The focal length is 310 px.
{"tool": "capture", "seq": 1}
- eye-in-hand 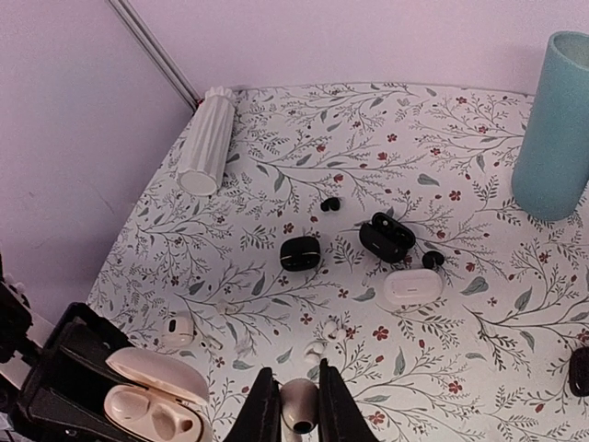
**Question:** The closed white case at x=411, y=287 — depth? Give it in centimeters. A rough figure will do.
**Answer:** 32

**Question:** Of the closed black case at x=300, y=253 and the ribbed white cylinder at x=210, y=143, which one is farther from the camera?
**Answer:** ribbed white cylinder

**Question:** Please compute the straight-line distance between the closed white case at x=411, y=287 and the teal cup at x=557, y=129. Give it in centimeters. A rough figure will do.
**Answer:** 22

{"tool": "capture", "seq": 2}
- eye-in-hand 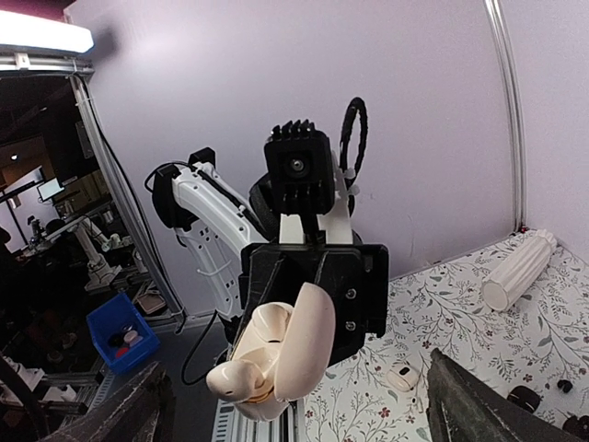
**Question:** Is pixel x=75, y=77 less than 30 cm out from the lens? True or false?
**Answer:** false

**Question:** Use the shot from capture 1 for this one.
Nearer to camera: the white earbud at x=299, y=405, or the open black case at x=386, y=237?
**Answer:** white earbud

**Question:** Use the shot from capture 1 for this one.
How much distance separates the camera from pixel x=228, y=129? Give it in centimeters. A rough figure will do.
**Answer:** 57

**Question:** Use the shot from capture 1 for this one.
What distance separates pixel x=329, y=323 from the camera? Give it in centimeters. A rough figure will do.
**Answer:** 35

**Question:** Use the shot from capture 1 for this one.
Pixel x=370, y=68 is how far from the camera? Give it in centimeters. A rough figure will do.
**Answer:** 52

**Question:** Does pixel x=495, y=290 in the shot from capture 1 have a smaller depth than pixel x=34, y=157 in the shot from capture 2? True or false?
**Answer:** true

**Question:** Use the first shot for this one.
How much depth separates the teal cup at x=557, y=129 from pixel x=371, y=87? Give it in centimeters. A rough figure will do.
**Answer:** 33

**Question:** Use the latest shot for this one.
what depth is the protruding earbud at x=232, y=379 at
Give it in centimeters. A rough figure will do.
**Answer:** 9

